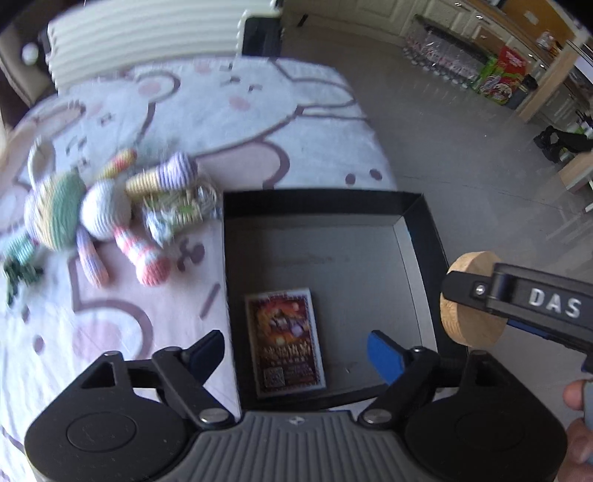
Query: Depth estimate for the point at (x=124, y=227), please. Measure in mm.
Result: I'd estimate 214 millimetres.
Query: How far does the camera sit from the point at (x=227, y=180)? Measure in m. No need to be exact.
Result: Around 0.29 metres.
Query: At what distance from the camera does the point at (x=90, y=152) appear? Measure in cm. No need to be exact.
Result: Roughly 26 centimetres.
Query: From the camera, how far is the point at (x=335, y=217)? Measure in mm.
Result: Roughly 277 millimetres.
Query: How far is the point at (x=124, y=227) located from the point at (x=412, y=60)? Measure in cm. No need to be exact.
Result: Around 126 centimetres.
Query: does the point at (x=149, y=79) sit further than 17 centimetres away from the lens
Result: Yes
